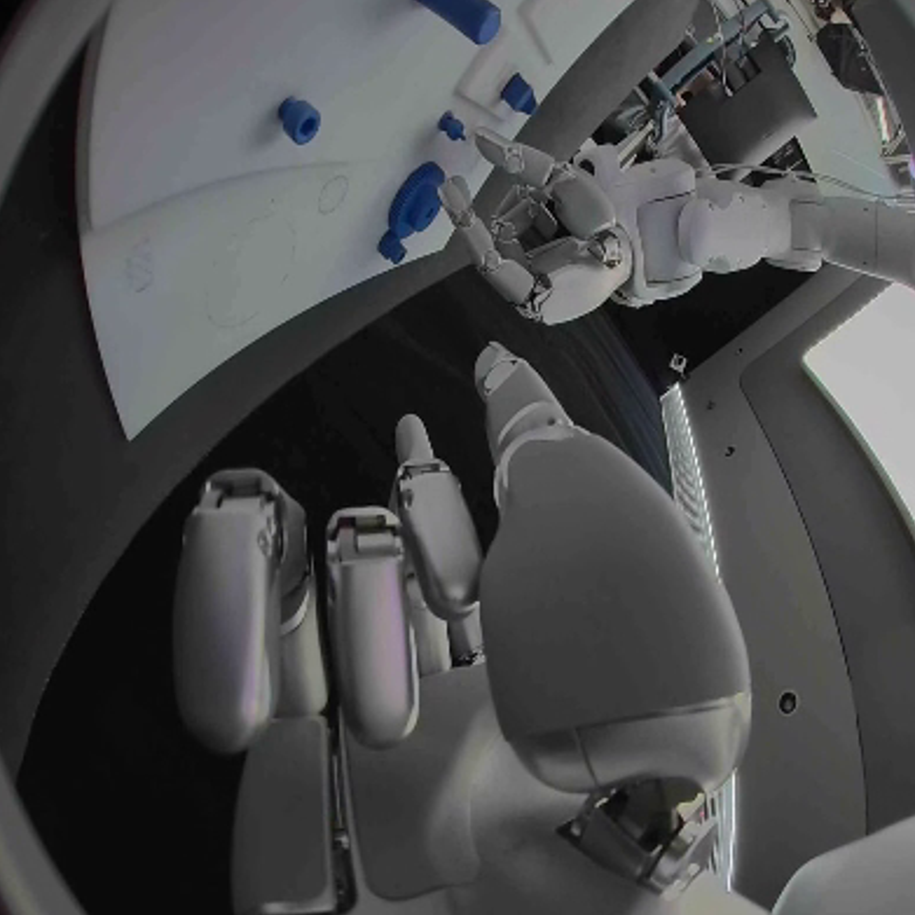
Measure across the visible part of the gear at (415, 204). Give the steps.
Physical span ≈ 5.6 cm
Edges: (398, 233), (438, 167)
Span in the image = √((438 − 398)² + (233 − 167)²) = 77 px
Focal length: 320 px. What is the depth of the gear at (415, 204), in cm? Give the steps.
Depth = focal length × physical span ÷ span in the image = 320 × 5.6 ÷ 77 = 23.3 cm
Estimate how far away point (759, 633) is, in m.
1.16
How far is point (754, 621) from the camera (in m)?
1.21
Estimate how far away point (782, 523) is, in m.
1.33
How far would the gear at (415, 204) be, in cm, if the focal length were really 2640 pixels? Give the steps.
Depth = focal length × physical span ÷ span in the image = 2640 × 5.6 ÷ 77 = 192.0 cm
